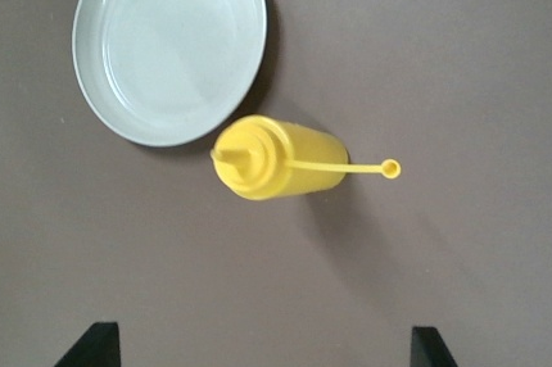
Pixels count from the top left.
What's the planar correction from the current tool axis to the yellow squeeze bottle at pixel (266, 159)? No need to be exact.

Left 1 centimetre, up 5 centimetres.

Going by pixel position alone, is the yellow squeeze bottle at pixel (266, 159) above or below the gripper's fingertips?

In the photo, the yellow squeeze bottle at pixel (266, 159) is above the gripper's fingertips.

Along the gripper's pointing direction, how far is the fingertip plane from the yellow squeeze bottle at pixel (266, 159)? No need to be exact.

Approx. 11 centimetres.

